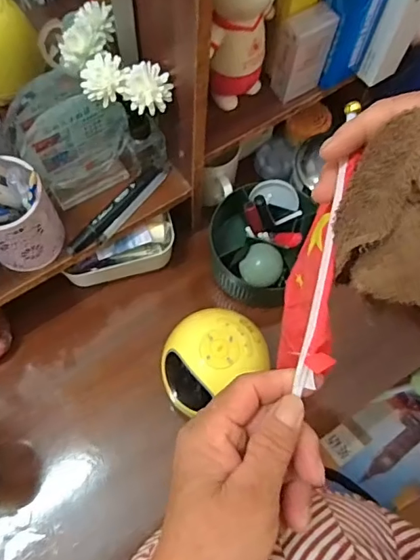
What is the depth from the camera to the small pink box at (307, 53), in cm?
55.0
